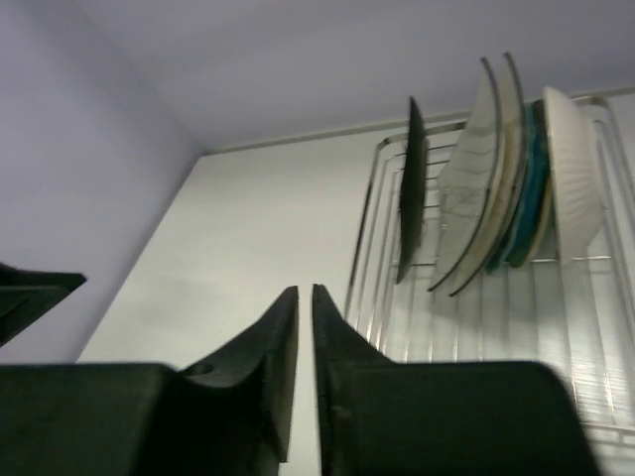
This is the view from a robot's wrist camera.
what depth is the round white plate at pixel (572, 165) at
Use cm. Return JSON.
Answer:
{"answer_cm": 34.7}
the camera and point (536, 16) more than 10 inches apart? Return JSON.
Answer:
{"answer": true}
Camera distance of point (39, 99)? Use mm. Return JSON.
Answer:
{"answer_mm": 755}
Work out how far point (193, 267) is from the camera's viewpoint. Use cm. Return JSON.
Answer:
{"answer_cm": 79.4}
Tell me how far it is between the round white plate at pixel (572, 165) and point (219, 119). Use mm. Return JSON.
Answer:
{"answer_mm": 853}
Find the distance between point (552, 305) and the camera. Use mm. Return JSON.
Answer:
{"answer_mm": 469}
